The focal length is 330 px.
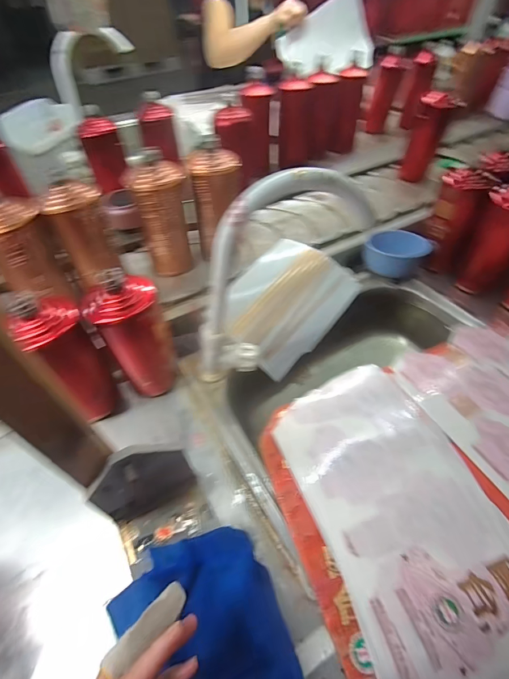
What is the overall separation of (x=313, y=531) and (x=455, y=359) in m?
0.332

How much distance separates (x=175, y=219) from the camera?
531mm

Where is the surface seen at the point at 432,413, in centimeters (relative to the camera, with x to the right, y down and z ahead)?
(23.8, 9.9, 44.1)

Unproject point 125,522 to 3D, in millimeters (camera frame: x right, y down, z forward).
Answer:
(-146, 207, 374)

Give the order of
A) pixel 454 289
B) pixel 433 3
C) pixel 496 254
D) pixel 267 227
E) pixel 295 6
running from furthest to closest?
pixel 433 3 → pixel 295 6 → pixel 267 227 → pixel 454 289 → pixel 496 254

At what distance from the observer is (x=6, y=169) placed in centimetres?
59.9

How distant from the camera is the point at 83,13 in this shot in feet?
2.032

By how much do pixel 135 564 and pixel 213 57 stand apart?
4.137ft

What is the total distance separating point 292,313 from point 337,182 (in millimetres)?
285

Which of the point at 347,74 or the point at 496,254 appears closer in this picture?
the point at 496,254

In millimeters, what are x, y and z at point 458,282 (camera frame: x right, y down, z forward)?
(385, -107, 621)

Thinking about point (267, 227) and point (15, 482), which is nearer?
point (15, 482)

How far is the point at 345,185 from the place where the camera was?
32.3 centimetres

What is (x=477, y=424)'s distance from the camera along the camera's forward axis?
0.431 meters

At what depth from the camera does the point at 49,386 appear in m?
0.228

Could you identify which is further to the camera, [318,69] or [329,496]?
[318,69]

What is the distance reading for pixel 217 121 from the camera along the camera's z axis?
615 mm

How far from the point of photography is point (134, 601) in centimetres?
31.1

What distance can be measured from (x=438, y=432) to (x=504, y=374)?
15.4 cm

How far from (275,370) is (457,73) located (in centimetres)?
98.4

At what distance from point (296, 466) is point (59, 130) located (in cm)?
110.4

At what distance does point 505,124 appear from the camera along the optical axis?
3.048 feet

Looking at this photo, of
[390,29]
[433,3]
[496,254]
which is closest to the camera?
[496,254]
